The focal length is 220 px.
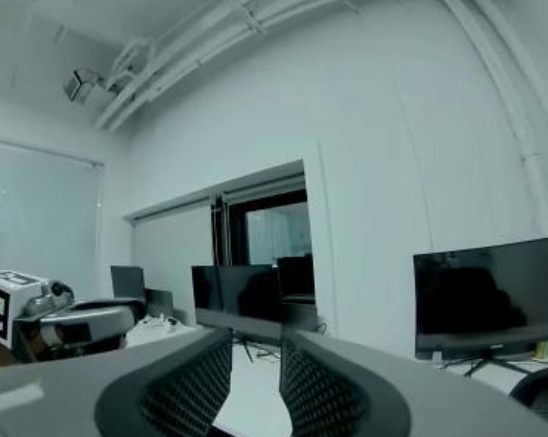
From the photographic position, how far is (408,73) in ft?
3.341

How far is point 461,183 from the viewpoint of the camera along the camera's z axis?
2.838 feet

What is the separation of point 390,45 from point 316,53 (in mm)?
472

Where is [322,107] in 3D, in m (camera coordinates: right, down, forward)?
(0.292, -0.658, 1.240)

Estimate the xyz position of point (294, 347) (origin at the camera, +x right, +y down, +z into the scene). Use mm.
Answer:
(10, 60, 94)

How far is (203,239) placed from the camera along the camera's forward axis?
5.845ft

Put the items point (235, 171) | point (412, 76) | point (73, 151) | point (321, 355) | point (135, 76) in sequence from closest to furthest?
point (321, 355)
point (412, 76)
point (235, 171)
point (135, 76)
point (73, 151)

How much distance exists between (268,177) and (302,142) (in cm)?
34.0

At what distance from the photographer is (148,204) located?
199.7 cm

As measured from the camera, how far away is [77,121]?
76.16 inches

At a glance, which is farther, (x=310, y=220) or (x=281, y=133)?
(x=281, y=133)

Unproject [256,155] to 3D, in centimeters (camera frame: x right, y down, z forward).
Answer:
(-11.3, -41.0, 142.5)

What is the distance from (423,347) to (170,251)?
2.024 metres

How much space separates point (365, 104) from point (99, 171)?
2.700 meters

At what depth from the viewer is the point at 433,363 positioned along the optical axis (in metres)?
0.714

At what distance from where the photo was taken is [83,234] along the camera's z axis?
6.295 ft

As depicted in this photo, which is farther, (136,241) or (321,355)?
(136,241)

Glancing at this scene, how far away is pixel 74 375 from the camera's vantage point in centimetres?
4.1

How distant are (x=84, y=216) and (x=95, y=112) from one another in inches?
50.63

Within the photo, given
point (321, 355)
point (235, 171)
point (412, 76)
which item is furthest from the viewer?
point (235, 171)

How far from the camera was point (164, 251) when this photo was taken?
6.630 feet

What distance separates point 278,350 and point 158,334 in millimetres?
858

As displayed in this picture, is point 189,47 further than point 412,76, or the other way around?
point 189,47
